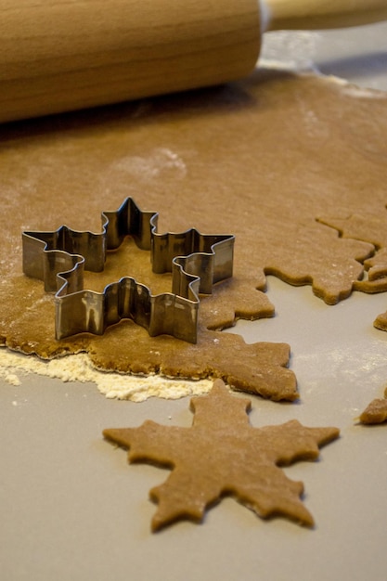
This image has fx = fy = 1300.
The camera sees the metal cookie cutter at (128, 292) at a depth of 45 cm.
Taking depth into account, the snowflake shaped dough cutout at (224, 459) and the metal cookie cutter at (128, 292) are 8 cm apart.
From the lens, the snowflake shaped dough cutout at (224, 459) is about 40 cm away.
